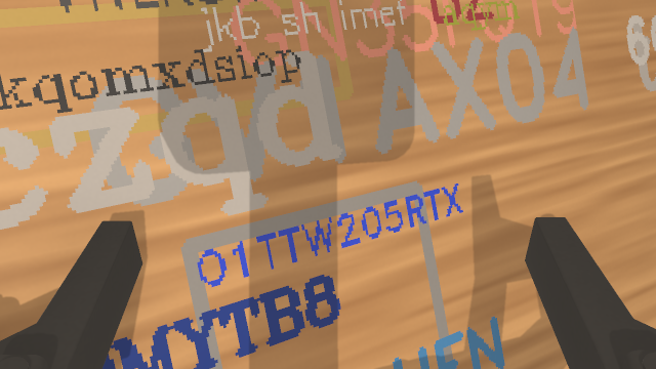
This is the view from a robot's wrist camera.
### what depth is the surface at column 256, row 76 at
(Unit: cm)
12.2 cm

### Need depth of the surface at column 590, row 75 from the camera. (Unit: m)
0.172 m

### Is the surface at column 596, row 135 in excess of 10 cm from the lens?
yes

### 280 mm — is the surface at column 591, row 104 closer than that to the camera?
yes

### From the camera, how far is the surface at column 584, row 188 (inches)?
6.7 in

